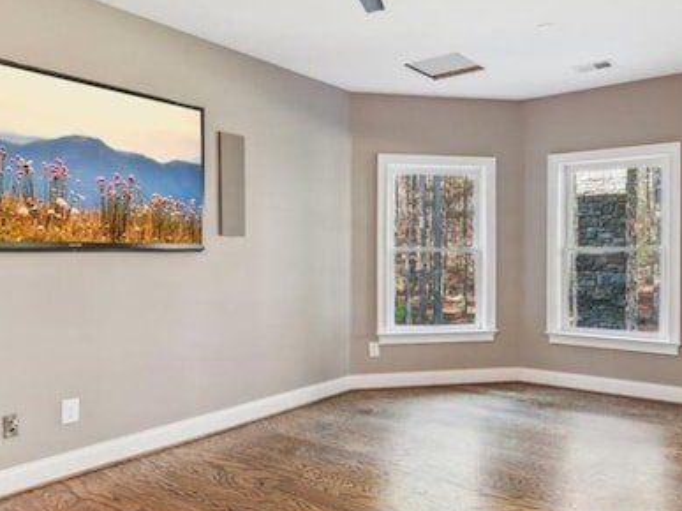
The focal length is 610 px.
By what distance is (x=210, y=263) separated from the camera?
4153mm

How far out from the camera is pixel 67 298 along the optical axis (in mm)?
3418

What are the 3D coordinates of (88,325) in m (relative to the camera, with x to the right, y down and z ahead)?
(-1.35, 0.38, 3.51)

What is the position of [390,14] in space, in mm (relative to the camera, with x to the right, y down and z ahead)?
(294, -1391, 3512)

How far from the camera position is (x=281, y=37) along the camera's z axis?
13.1 feet

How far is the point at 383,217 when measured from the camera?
17.3 ft

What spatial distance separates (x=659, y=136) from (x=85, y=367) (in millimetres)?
4310

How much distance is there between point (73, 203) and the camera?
3.41 m

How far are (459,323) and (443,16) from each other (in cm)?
282

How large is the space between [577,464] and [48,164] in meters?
3.21

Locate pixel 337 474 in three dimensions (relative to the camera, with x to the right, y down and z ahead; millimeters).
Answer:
(-9, 1164, 3252)

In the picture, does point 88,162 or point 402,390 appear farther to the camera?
point 402,390

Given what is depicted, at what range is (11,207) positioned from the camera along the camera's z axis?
3.18m

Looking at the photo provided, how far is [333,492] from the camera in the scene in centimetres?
301

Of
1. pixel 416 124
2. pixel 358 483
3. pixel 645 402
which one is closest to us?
pixel 358 483

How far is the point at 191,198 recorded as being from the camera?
398cm

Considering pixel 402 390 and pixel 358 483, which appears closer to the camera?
pixel 358 483

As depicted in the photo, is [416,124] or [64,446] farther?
[416,124]

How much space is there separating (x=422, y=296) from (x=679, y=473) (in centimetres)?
270

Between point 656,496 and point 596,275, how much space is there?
252 cm

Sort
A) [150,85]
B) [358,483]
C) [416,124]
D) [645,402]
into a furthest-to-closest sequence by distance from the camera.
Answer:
[416,124] > [645,402] > [150,85] > [358,483]

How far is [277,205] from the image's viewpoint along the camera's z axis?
461cm

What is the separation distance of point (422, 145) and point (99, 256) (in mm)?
2829
